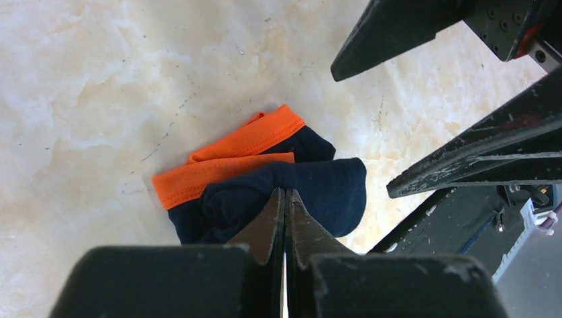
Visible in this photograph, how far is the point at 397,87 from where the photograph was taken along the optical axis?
26.3cm

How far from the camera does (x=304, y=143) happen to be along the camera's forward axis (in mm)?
184

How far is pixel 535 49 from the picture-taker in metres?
0.133

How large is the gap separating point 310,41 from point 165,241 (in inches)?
6.64

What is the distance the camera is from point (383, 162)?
249 millimetres

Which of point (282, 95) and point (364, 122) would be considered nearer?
point (282, 95)

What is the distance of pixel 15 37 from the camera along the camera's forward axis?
13.3 cm

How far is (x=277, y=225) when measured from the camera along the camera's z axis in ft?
0.312

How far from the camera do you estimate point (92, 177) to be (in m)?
0.145

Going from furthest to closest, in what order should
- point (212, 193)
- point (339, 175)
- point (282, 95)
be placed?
1. point (282, 95)
2. point (339, 175)
3. point (212, 193)

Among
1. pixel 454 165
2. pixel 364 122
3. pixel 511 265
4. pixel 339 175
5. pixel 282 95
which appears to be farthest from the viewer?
pixel 511 265

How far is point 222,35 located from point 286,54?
0.153 feet

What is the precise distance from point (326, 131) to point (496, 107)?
0.275 m

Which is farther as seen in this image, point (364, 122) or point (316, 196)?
point (364, 122)

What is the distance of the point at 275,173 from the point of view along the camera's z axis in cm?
14.7

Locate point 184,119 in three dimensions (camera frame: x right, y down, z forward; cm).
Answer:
(-5.6, -2.3, 16.8)

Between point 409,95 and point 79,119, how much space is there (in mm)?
258

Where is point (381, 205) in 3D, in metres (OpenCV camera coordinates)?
(0.086, 0.040, 0.245)

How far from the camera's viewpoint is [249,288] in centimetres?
3.9

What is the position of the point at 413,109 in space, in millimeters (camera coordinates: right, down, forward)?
(126, -48, 273)

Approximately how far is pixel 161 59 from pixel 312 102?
105 mm

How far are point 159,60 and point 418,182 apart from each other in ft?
0.489
